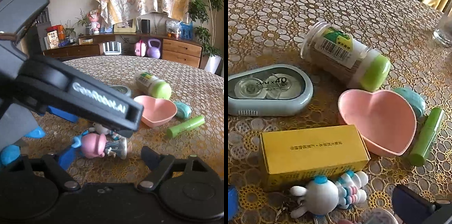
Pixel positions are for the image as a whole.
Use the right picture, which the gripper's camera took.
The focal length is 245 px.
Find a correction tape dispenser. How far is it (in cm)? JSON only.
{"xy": [266, 89], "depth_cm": 19.5}
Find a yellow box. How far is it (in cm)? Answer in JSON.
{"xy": [312, 149], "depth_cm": 15.5}
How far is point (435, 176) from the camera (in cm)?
21.0
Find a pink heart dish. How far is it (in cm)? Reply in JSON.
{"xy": [378, 124], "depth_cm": 21.9}
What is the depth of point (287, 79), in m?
0.205
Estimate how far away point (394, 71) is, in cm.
28.1
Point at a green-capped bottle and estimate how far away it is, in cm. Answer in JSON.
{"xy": [344, 57], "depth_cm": 20.9}
